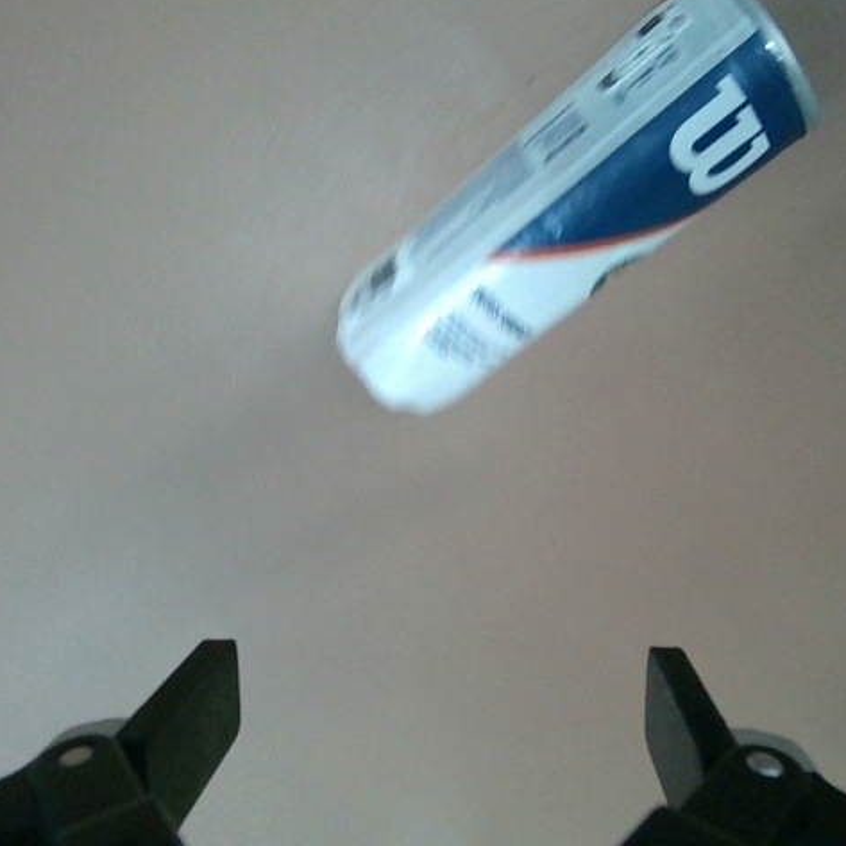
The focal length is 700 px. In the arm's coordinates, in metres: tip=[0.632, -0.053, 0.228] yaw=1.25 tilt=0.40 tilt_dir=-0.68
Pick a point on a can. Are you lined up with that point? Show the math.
Can: at (702, 93)
Going straight down, the gripper lands at: (529, 350)
Gap right in the picture ≈ 0.065 m
Gap up in the picture ≈ 0.124 m
Picture right, in the arm's axes = (cos(yaw), sin(yaw)) = (cos(1.25), sin(1.25)) = (0.315, 0.949)
Picture up, in the arm's axes = (-sin(yaw), cos(yaw)) = (-0.949, 0.315)
Move = gap right * picture right + gap up * picture up = 0.065 * (0.315, 0.949) + 0.124 * (-0.949, 0.315) = (-0.097, 0.101) m
Target = tip + move = (0.632, -0.053) + (-0.097, 0.101) = (0.535, 0.048) m
Distance to move = sqrt((-0.097)^2 + 0.101^2) = 0.140 m
Lined up (within 0.02 m)? 0.140 >= 0.02, so no
